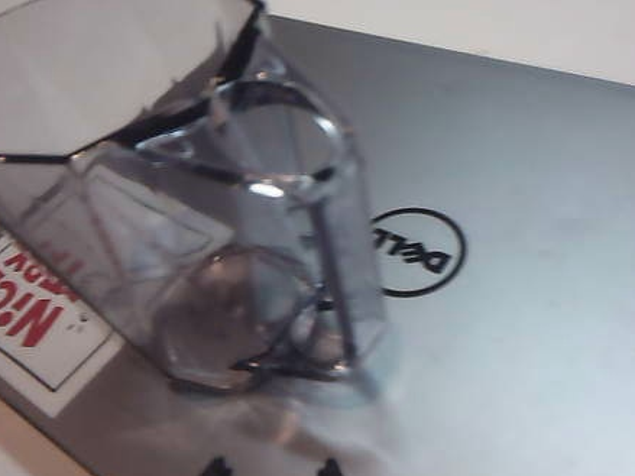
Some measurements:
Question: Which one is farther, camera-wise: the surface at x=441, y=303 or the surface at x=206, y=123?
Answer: the surface at x=441, y=303

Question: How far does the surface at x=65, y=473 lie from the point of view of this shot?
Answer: about 220 mm

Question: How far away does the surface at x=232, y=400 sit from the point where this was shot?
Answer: about 202 mm

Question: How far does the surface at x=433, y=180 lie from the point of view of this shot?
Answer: about 247 mm

